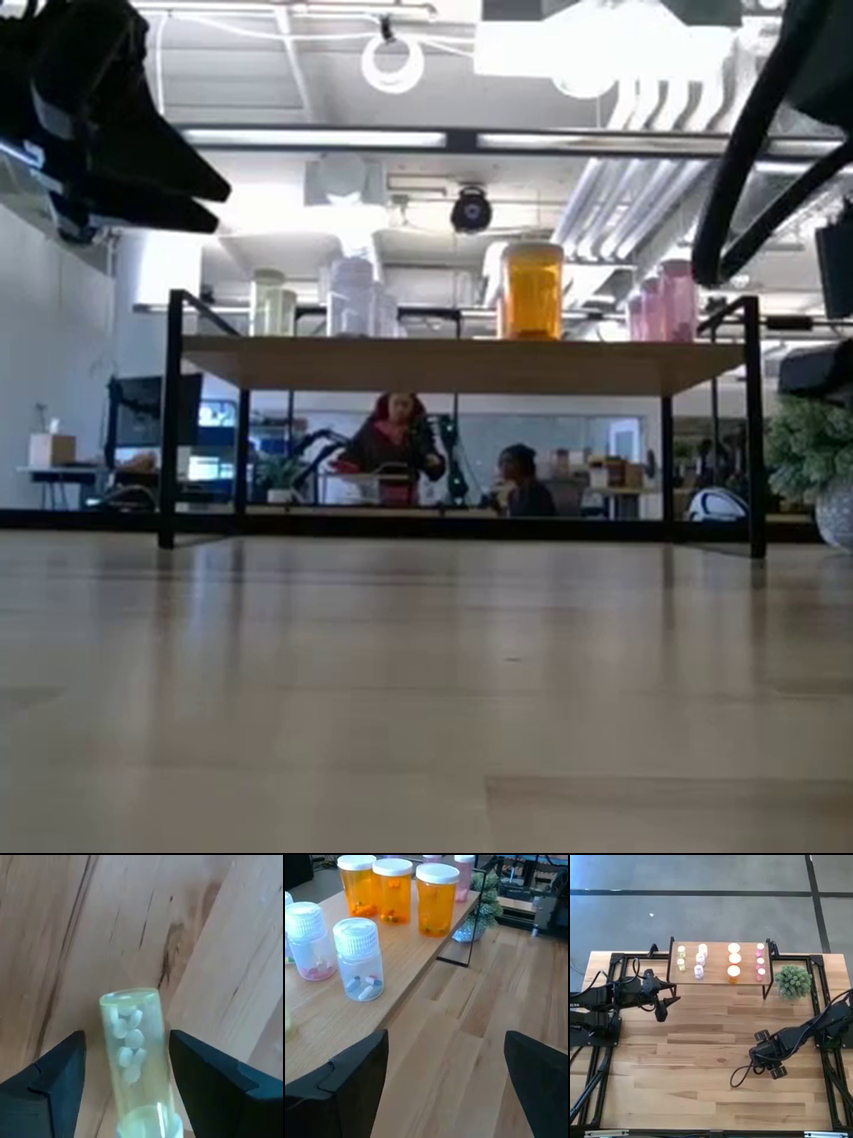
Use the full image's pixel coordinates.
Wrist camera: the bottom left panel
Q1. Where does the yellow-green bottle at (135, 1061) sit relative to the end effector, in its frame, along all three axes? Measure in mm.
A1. 1 mm to the right, 5 mm down and 8 mm back, relative to the hand.

